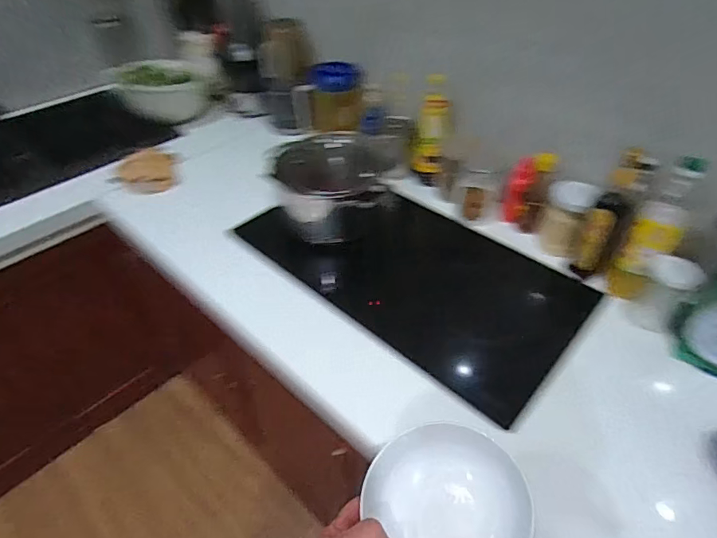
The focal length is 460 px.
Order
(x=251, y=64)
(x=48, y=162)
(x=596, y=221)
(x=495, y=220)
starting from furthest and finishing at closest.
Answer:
(x=48, y=162) → (x=251, y=64) → (x=495, y=220) → (x=596, y=221)

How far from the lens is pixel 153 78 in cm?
135.2

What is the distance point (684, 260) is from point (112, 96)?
1.56 m

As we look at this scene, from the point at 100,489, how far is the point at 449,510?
1.28m

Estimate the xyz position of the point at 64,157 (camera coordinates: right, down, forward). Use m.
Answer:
(-0.946, -0.360, 1.466)

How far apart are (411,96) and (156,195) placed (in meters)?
0.69

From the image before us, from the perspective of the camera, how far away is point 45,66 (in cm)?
135.6

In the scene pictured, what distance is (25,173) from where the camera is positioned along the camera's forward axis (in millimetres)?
1443

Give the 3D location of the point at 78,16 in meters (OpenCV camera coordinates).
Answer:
(-0.828, -0.748, 1.349)

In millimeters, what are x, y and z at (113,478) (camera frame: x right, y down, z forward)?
(-719, 616, 1338)

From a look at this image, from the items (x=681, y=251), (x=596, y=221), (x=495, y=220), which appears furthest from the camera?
(x=495, y=220)

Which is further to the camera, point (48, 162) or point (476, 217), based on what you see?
point (48, 162)

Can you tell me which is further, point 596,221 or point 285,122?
point 285,122

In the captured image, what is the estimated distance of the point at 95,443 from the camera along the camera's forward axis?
4.517ft

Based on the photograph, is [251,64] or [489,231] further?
[251,64]

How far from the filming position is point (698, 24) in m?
0.86

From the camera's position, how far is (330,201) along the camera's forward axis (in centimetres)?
94.0

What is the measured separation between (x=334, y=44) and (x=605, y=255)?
2.652ft

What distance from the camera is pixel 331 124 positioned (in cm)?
116.4

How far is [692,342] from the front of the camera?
2.531ft

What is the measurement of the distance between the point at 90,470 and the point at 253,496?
1.580 feet

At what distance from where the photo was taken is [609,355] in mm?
788

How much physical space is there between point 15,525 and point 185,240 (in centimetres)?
90.4
